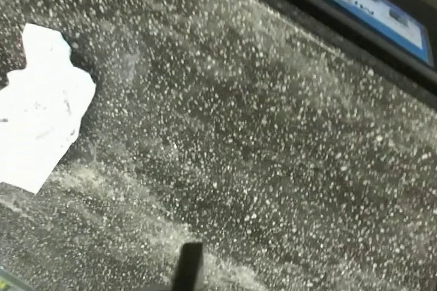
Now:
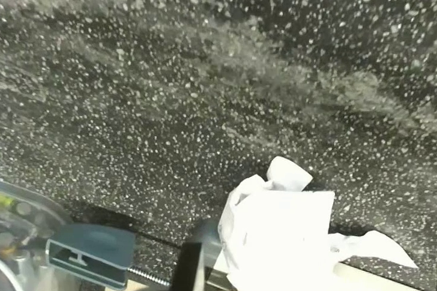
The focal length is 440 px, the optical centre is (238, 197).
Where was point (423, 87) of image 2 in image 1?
[279, 285]
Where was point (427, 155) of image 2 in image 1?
out of view
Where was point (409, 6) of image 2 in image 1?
[270, 243]
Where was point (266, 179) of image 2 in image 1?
out of view
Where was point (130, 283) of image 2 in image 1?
out of view
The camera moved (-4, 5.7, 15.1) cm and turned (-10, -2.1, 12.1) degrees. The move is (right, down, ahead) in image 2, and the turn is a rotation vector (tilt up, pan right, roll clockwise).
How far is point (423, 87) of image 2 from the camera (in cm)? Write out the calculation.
Same point in image 1: (279, 285)
Lens distortion: small
With the camera's turn undone = (279, 285) rotated by (10, 2.1, -12.1) degrees = (304, 196)
Parallax in x = 304 - 423 = -119 px
Pixels from centre = 304 - 238 = 66 px
Depth = (focal length × move right - pixels from centre × move ahead) / parallax = (440 × (-4) - 66 × 15.1) / (-119) = (-1760 - 996.6) / (-119) = -2756.6 / (-119) = 23.2 cm
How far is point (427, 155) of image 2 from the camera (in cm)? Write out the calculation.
Same point in image 1: out of view, so can't triangulate
Depth ≈ 25.9 cm
